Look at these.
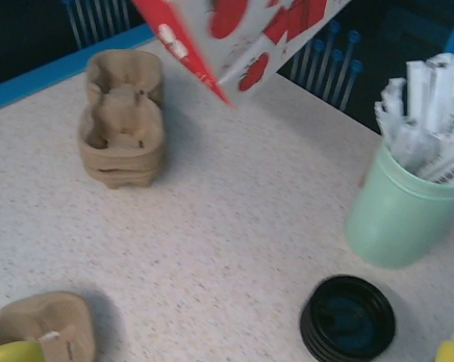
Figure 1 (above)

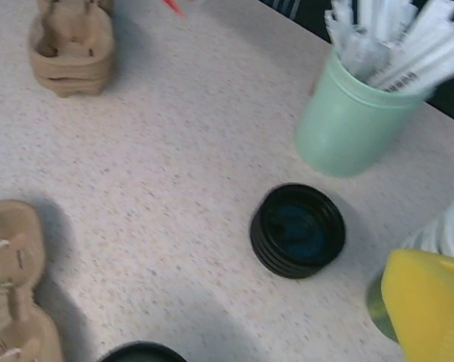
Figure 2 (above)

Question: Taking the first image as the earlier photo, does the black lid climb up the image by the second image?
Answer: yes

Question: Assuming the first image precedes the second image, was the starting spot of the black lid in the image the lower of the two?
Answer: yes

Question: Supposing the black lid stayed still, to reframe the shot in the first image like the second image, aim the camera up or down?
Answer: down

